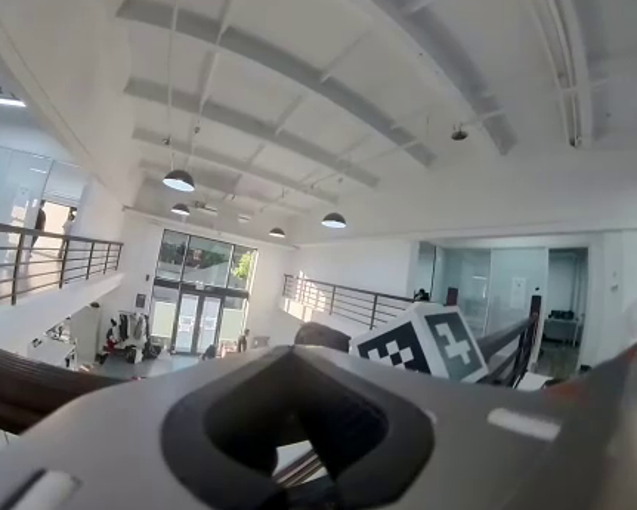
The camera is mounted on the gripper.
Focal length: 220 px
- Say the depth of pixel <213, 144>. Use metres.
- Around 3.38 meters
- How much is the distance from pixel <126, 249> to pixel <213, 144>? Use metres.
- Around 3.55 meters
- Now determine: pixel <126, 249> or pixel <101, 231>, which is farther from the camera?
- Pixel <126, 249>
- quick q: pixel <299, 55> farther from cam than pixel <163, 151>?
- No
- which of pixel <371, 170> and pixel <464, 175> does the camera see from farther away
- Pixel <371, 170>
